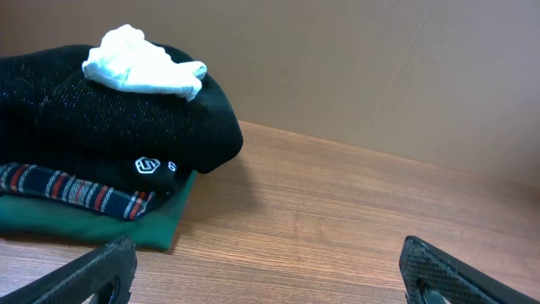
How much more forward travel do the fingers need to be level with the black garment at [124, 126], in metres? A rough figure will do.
About 0.17 m
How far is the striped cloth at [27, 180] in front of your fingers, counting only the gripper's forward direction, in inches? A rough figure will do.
About 6 in
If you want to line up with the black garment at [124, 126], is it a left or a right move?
Left
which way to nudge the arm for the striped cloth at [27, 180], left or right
Left
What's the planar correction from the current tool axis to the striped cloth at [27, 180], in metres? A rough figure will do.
Left 0.23 m; down 0.06 m
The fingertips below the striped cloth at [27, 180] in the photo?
Yes
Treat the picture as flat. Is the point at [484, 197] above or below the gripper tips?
Above
